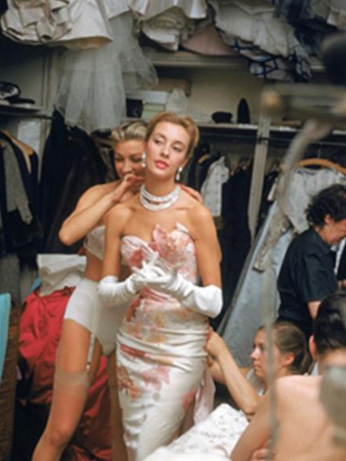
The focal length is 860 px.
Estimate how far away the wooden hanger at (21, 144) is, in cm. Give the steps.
Endpoints: (3, 130), (32, 155)
Actual span ≈ 13.4 cm
Span in pixels = √((32 - 3)² + (155 - 130)²) = 38 px
Depth = focal length × actual span / span in pixels = 860 × 13.4 / 38 = 303.3 cm
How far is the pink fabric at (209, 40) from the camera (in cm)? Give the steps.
Endpoints: (182, 47), (230, 47)
Actual span ≈ 17.5 cm
Span in pixels = 230 - 182 = 48 px
Depth = focal length × actual span / span in pixels = 860 × 17.5 / 48 = 313.5 cm
